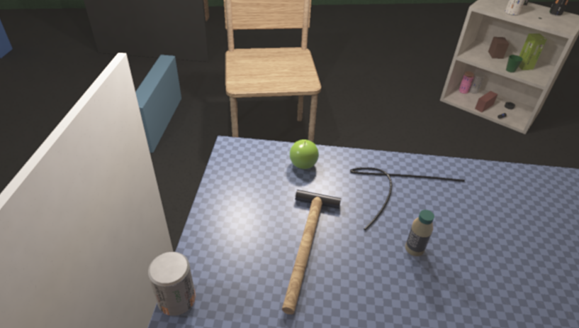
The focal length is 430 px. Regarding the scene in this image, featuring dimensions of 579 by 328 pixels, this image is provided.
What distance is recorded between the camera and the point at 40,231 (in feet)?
2.708

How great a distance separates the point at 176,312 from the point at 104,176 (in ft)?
1.383

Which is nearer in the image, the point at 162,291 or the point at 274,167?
the point at 162,291

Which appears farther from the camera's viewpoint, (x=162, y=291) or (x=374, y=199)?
(x=374, y=199)

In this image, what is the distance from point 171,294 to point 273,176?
44.2 cm

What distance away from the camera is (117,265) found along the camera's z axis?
3.899 ft

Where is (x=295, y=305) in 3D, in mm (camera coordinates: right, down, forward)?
(11, 274, 840)

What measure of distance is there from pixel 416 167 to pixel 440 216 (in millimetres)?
173

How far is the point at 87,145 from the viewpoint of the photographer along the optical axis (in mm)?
968

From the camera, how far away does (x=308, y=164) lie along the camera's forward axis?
3.676ft

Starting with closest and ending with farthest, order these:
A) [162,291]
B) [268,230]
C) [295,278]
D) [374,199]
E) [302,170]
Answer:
1. [162,291]
2. [295,278]
3. [268,230]
4. [374,199]
5. [302,170]

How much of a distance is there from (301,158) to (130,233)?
1.825 ft

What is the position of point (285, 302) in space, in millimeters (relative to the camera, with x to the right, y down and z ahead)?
(-7, 267, 839)

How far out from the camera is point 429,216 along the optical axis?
35.33 inches

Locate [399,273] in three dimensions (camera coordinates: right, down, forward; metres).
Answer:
(0.234, 0.233, 0.924)

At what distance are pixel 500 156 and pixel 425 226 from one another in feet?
5.712

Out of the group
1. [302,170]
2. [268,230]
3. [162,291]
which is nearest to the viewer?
[162,291]

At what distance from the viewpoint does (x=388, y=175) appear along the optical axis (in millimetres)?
1143

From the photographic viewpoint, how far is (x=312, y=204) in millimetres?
1031

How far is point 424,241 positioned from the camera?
36.35 inches

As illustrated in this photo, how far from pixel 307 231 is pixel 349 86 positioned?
2.050 m

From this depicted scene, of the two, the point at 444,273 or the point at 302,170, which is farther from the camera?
the point at 302,170

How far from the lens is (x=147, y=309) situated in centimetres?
144.9
